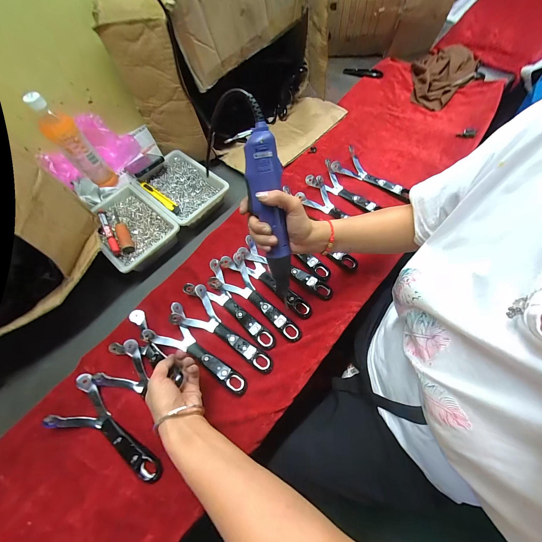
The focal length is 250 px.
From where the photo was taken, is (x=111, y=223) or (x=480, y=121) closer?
(x=111, y=223)

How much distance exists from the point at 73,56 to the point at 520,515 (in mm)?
972

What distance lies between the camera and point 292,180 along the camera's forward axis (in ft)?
1.988

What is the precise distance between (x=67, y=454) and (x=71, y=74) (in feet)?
2.624

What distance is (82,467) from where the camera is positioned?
15.06 inches

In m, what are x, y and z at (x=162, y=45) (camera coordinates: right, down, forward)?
(-0.195, -0.404, 0.444)

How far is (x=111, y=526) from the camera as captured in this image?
0.347m

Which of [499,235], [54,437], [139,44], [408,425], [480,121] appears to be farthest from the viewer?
[480,121]

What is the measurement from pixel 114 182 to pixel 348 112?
670 millimetres

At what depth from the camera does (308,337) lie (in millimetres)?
442

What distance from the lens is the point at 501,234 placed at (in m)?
0.206

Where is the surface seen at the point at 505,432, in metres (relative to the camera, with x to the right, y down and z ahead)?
(0.162, 0.111, 0.171)

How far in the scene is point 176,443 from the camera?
282 mm

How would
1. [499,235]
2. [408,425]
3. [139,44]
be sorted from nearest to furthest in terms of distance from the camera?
[499,235], [408,425], [139,44]

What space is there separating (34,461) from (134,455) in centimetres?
16.7

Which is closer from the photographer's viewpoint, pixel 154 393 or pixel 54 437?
pixel 154 393

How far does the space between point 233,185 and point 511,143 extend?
0.528 m

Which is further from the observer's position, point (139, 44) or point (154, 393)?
point (139, 44)

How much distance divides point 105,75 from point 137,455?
81.6cm

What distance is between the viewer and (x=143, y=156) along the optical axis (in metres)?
0.700

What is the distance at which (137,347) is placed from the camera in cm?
44.3

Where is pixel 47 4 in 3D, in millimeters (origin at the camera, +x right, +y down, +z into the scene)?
(-447, -531, 493)

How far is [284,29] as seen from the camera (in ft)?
1.975
